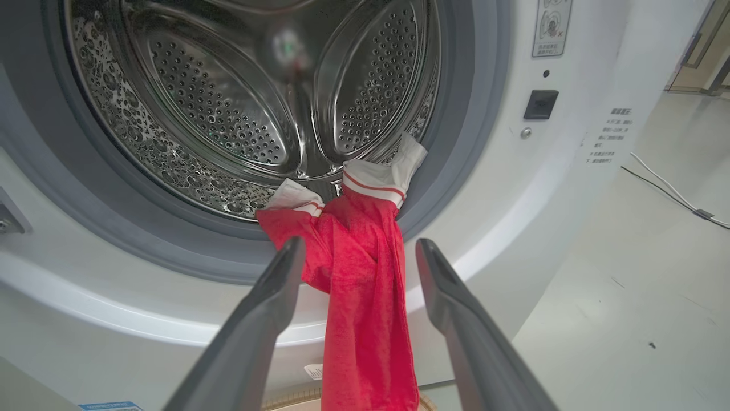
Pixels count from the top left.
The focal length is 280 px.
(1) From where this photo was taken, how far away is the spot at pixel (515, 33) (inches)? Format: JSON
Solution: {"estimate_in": 6.5}
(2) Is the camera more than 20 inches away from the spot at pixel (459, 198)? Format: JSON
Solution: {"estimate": false}
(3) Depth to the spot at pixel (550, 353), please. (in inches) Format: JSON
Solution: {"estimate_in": 19.7}
